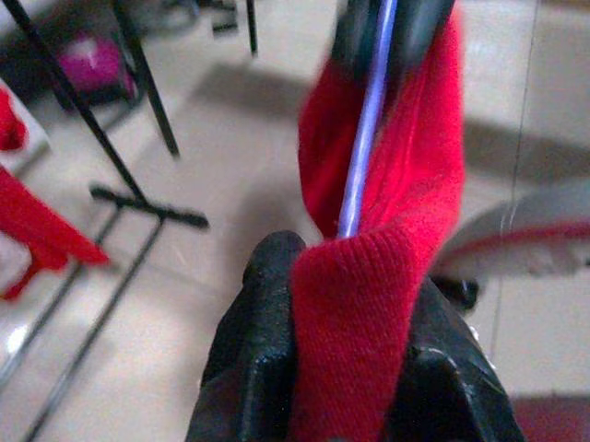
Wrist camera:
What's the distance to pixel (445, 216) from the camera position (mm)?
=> 75
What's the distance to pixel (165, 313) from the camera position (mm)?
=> 908
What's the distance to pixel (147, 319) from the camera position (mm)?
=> 903
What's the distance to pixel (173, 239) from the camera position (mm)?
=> 1005
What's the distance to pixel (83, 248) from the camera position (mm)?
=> 742
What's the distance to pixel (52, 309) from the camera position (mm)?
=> 924
